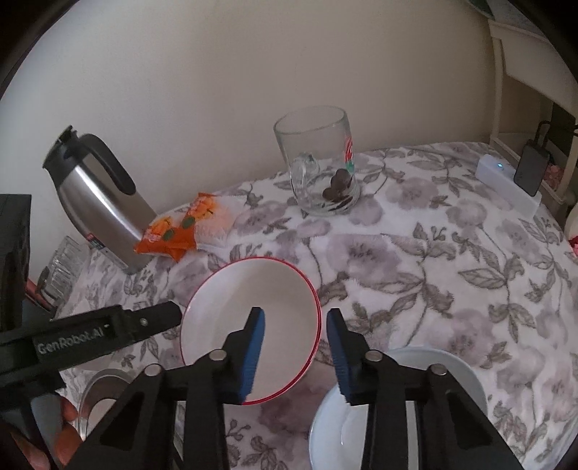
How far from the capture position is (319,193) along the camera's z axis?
0.244m

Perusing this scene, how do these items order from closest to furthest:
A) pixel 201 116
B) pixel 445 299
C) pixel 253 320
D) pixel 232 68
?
1. pixel 253 320
2. pixel 445 299
3. pixel 232 68
4. pixel 201 116

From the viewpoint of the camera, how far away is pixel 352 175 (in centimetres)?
23.9

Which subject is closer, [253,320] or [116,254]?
[253,320]

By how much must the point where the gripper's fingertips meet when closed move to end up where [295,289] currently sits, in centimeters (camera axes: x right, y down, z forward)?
(0.1, -1.1, 3.6)

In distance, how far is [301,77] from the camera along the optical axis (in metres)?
0.258

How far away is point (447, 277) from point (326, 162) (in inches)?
6.49

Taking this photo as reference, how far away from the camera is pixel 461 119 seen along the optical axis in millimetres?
280

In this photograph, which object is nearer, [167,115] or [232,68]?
[232,68]

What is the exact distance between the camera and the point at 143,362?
0.699ft

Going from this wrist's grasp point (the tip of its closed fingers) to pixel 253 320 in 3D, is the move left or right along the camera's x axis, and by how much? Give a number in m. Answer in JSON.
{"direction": "left", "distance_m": 0.020}

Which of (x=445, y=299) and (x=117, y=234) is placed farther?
(x=117, y=234)

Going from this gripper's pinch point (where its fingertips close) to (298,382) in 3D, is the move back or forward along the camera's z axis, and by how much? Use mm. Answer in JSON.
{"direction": "forward", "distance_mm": 37}

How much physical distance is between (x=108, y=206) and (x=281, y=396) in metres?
0.338

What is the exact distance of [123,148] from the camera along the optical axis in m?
0.302

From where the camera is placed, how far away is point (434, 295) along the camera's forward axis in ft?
0.561

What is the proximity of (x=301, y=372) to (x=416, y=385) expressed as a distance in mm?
72

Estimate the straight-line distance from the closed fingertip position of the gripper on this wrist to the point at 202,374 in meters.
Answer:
0.074

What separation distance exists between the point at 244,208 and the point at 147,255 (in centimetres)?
18.7

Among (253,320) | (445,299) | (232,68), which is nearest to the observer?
(253,320)

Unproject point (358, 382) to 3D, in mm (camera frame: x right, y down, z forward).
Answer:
(23, 45, 68)

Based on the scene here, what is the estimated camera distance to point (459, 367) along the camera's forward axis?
0.309 ft

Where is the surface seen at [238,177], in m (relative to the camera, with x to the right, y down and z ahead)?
(-0.103, -0.145, 0.392)

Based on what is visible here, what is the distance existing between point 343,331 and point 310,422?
112 millimetres

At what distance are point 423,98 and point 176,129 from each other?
0.436 metres

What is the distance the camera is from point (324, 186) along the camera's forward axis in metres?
0.233

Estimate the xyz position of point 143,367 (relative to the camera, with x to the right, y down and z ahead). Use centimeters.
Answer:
(-19.1, 14.3, 20.9)
